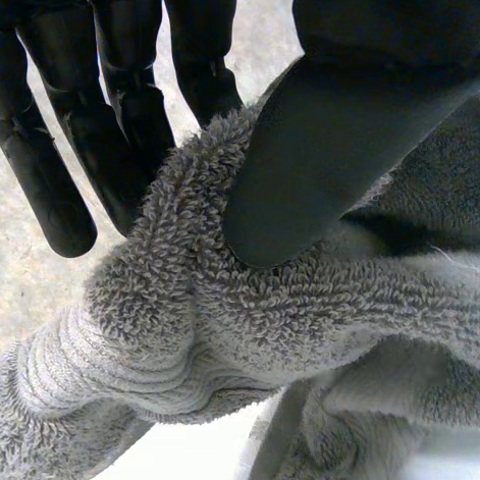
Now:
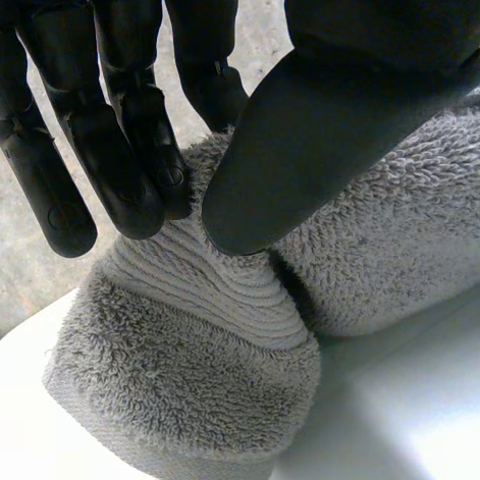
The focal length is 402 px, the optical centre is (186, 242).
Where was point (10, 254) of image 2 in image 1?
out of view
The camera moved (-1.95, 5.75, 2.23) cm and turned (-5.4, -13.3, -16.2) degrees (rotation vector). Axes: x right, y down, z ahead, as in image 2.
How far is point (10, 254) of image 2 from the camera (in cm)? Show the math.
Same point in image 1: out of view, so can't triangulate
Estimated depth ≈ 70.3 cm
